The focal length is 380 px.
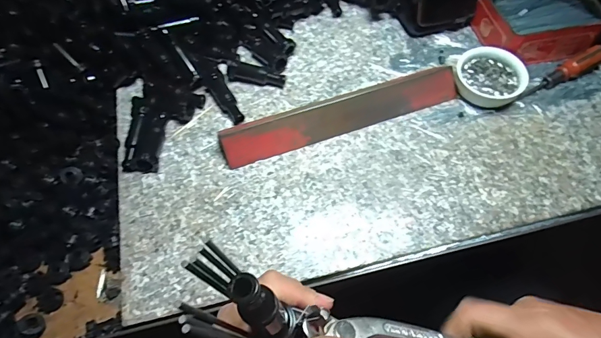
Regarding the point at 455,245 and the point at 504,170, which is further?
the point at 504,170

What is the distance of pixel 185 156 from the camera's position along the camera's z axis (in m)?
0.396

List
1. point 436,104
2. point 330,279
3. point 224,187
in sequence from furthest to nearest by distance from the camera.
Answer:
point 436,104 > point 224,187 > point 330,279

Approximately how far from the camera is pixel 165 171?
1.269 feet

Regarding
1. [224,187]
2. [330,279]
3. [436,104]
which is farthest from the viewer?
[436,104]

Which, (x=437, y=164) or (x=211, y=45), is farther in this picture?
(x=211, y=45)

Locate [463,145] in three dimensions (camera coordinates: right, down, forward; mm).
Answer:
(171, -24, 398)

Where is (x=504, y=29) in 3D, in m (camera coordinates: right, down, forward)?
(0.227, -0.155, 0.428)

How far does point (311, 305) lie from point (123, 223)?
0.220 meters

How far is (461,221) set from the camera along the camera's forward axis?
35.3cm

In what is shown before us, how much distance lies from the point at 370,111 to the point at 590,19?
0.935 feet

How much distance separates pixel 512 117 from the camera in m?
0.415

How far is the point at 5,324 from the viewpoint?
32.9cm

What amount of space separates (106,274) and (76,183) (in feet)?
0.310

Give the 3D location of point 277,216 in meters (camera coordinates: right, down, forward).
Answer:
(-0.021, 0.045, 0.358)

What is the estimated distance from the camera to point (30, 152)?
0.394m

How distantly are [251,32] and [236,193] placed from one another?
0.706ft

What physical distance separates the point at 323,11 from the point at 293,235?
12.48 inches

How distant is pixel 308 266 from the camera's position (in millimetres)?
333

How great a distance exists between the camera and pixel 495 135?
405 mm

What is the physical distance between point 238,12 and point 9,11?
24.5 centimetres

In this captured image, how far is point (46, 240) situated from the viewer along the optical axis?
37.1 centimetres

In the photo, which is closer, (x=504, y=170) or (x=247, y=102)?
(x=504, y=170)
